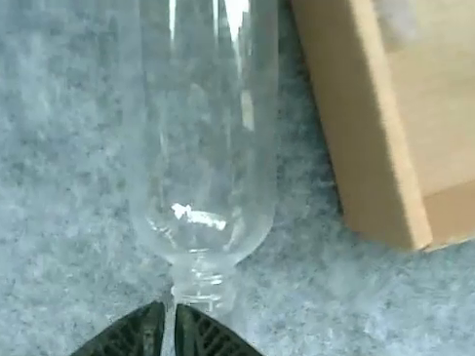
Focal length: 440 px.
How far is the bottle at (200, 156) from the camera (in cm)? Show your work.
True span ≈ 4.9 cm
Endpoints: (125, 156), (274, 156)
Apparent span = 274 − 125 = 149 px
Distance = focal length × true span / apparent span = 440 × 4.9 / 149 = 14.5 cm
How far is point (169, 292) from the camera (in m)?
0.150
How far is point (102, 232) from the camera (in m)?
0.144
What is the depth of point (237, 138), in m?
0.141
